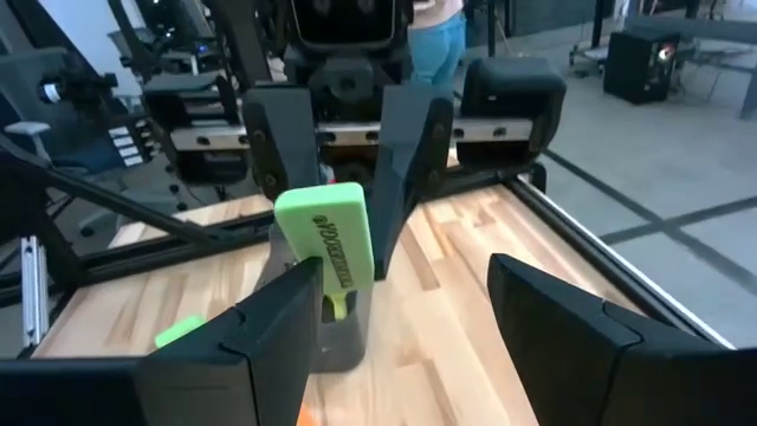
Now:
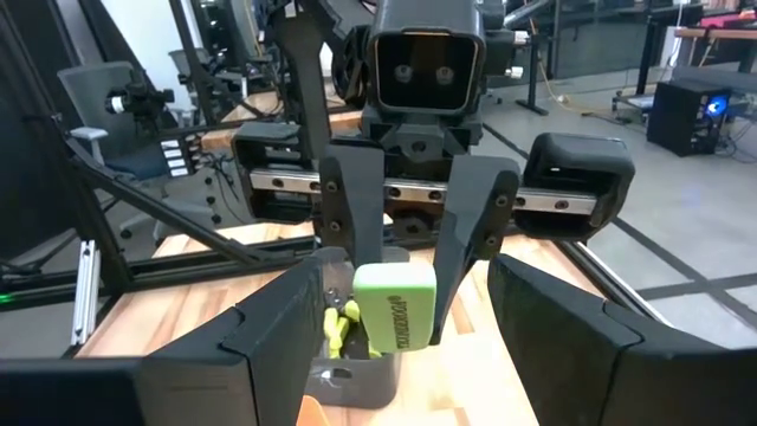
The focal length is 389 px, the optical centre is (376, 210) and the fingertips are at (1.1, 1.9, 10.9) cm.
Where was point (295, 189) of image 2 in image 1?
[223, 147]
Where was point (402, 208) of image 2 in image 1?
[341, 155]
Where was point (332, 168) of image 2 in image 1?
[257, 115]
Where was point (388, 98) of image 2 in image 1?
[309, 36]
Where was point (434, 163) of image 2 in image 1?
[367, 102]
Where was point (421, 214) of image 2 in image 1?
[362, 160]
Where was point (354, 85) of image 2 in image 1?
[281, 33]
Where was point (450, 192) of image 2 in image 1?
[383, 126]
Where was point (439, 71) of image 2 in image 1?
[360, 1]
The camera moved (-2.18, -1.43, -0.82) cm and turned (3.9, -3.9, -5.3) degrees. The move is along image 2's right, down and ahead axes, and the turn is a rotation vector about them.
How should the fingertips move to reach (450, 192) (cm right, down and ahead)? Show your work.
Match in image 1: (383, 126)
Lens distortion: small
With the camera's turn undone = (383, 126) rotated by (-3.9, 3.9, 5.3) degrees = (416, 155)
Parallax in y = 155 - 192 = -37 px
Pixels from centre = 155 - 210 = -55 px
Depth = (focal length · move down - pixels from centre · move ahead) / parallax = (389 · (-1.43) - (-55) · (-0.82)) / (-37) = (-556.27 - 45.1) / (-37) = -601.37 / (-37) = 16.3 cm
Right of the camera = (x - centre x) · depth / focal length = (450 - 376) · 16.3 / 389 = 3.1 cm
Down from the camera = (y - centre y) · depth / focal length = (192 - 210) · 16.3 / 389 = -0.8 cm
Offset = (right, down, depth) - fingertips = (3.1, -0.8, 16.3) - (1.1, 1.9, 10.9) = (2.0, -2.7, 5.4) cm
If I closed now, would that point be between the fingertips? no
